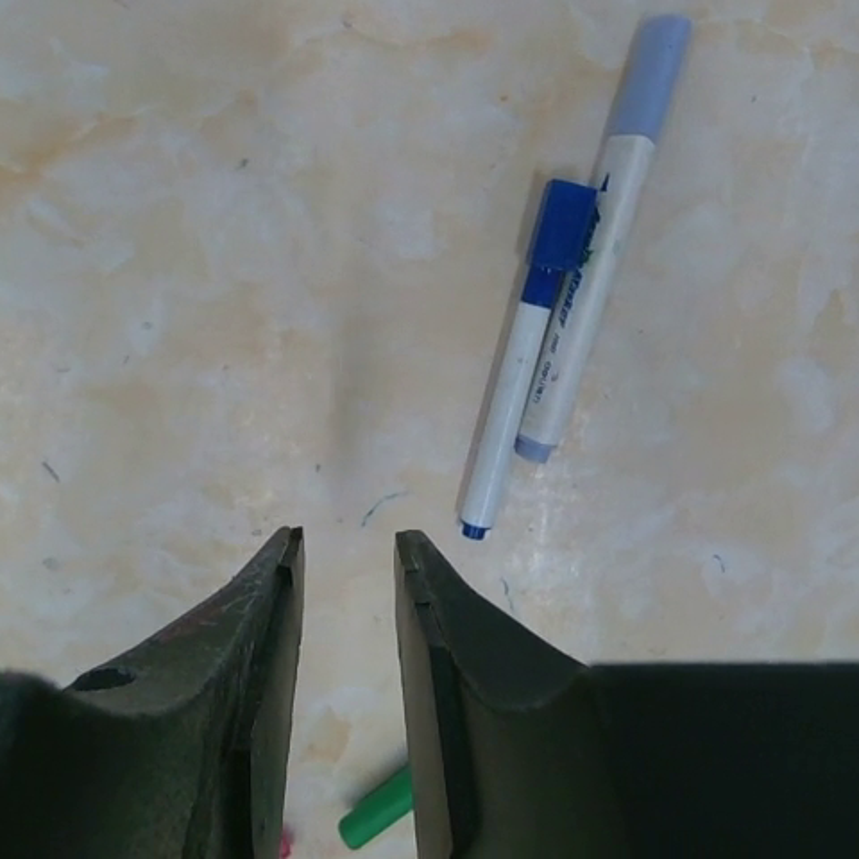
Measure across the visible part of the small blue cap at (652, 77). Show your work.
Real span ≈ 1.3 cm
Edge pixels: (626, 69), (674, 84)
Span in pixels = √((674 − 626)² + (84 − 69)²) = 50 px
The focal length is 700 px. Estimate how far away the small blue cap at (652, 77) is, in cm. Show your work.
Distance = focal length × real span ÷ span in pixels = 700 × 1.3 ÷ 50 = 18.2 cm
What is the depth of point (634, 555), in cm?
22.1
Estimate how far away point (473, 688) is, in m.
0.059
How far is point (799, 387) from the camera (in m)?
0.208
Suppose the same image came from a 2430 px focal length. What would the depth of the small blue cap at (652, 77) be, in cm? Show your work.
Distance = focal length × real span ÷ span in pixels = 2430 × 1.3 ÷ 50 = 63.2 cm
